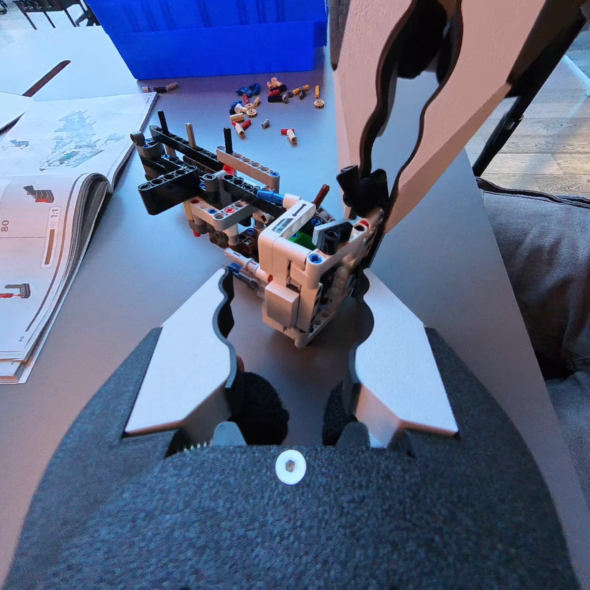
When you look at this picture and think about how far things are from the camera, which would you say is nearer, the spot at pixel (7, 285) or the spot at pixel (520, 353)?
Options: the spot at pixel (520, 353) | the spot at pixel (7, 285)
Answer:
the spot at pixel (520, 353)
In this picture, how far from the camera is the spot at pixel (230, 72)?
Options: 35.8 centimeters | 55.4 centimeters
Answer:
35.8 centimeters
Give me the direct distance from the spot at pixel (135, 141) to the spot at pixel (7, 285).
Options: 53.3 centimeters | 29.0 centimeters | 15.8 centimeters | 8.6 centimeters
Answer:
15.8 centimeters
Give the depth of the spot at pixel (229, 383) relative to the camera.
Options: 7.1 centimeters | 4.5 centimeters
Answer:
7.1 centimeters
Pick the nearer of the spot at pixel (135, 141) and the spot at pixel (441, 2).
Options: the spot at pixel (441, 2) | the spot at pixel (135, 141)
Answer:
the spot at pixel (441, 2)
The spot at pixel (11, 277) is how far from the camera?
Options: 20.4 centimeters | 28.8 centimeters | 14.5 centimeters | 40.6 centimeters
Answer:
20.4 centimeters
